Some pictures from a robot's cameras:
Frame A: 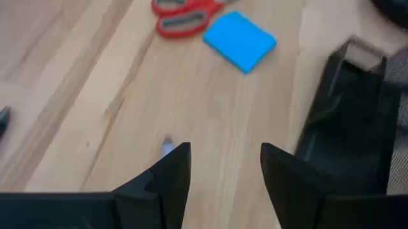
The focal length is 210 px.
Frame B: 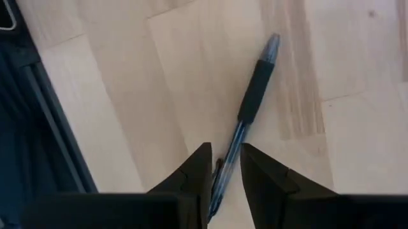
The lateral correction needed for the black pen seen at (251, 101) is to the right.
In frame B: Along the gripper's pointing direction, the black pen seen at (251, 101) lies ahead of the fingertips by 1.4 inches.
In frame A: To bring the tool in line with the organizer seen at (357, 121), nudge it right.
